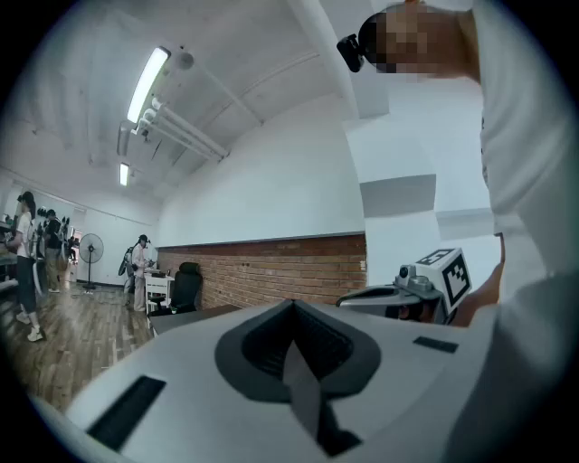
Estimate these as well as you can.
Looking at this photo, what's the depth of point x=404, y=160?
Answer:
Approximately 52 cm.
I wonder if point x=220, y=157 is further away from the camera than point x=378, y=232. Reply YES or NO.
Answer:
YES
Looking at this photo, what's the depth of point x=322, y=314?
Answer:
It's roughly 8 cm from the lens.
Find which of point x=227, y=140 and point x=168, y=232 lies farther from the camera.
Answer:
That would be point x=168, y=232.
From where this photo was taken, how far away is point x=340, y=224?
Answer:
Close to 83 cm.
